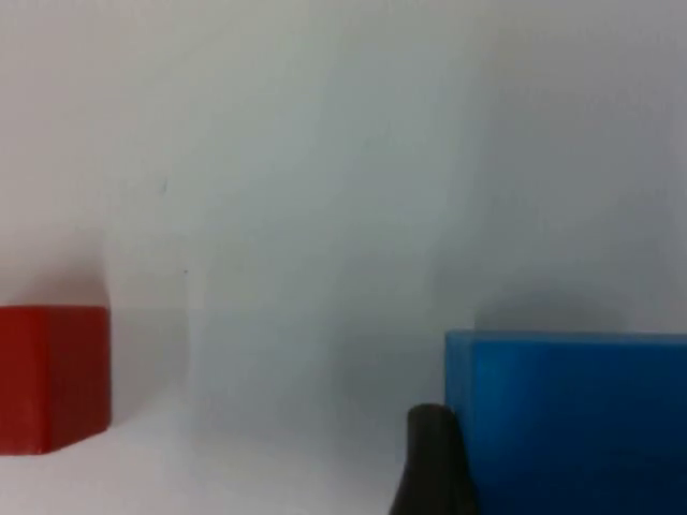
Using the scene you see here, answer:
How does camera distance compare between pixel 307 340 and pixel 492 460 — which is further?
pixel 307 340

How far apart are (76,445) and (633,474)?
13.0 cm

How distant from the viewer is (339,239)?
0.162 m

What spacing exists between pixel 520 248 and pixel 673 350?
6.6 centimetres

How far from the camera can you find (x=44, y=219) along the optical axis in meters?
0.169

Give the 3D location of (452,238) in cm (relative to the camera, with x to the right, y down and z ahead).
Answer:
(2.7, -0.9, 15.9)

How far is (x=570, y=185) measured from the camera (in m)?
0.157

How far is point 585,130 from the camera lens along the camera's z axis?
0.518 feet

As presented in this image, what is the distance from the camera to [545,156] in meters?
0.158

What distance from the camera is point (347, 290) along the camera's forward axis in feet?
0.527

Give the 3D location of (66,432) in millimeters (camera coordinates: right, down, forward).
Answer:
(-59, 34, 141)

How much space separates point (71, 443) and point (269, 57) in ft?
0.338

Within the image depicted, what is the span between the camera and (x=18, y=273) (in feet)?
0.554

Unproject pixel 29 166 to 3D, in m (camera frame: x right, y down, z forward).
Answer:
(-0.081, -0.028, 0.170)

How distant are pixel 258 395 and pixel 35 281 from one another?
6.4cm

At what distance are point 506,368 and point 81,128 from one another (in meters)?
0.128

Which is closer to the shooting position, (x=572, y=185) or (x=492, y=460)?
(x=492, y=460)

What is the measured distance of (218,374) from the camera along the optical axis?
16.2 cm

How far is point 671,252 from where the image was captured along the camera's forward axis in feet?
0.506

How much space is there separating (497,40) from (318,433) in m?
0.106
